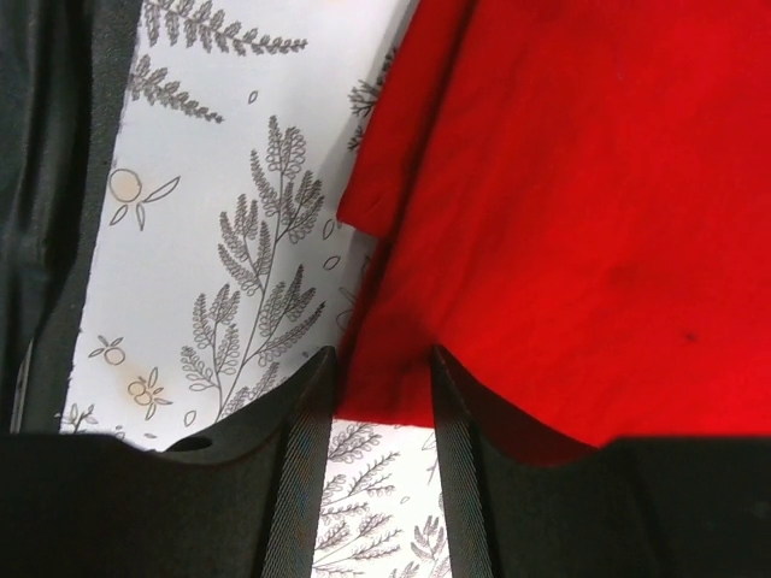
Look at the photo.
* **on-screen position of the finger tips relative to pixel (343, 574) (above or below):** above
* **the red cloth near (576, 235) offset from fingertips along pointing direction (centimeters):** 2
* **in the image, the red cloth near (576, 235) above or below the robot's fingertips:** above
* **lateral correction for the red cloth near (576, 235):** right
